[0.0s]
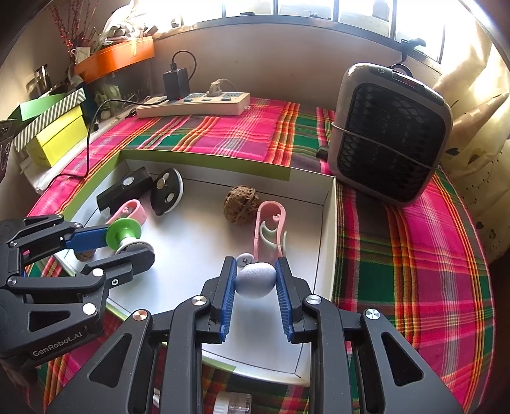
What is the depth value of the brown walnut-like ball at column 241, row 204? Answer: 14.4 cm
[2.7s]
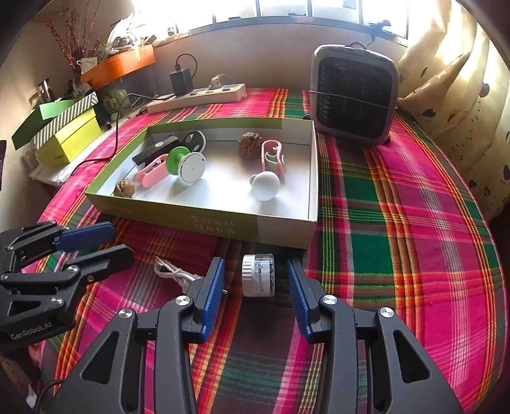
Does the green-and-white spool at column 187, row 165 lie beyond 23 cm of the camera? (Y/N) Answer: N
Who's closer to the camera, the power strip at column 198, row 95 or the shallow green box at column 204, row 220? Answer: the shallow green box
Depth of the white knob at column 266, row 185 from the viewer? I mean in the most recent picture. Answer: 16.1 cm
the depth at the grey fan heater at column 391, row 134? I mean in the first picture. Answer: 12.7 cm
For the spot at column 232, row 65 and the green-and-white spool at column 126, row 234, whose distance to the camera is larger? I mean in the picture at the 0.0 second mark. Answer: the spot at column 232, row 65
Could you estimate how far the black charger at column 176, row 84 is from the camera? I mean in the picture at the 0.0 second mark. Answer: 30.8 cm
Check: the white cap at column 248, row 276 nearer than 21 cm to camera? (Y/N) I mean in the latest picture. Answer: Y
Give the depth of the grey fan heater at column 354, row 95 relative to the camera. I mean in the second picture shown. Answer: 18.3 cm
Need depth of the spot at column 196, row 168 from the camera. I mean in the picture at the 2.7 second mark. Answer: 19.0 cm
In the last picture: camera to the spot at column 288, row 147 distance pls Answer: 22.3 cm
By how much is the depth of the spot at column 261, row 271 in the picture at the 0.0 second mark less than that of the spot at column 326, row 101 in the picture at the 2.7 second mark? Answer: 10.3 cm
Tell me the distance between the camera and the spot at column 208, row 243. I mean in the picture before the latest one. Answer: 15.0 cm
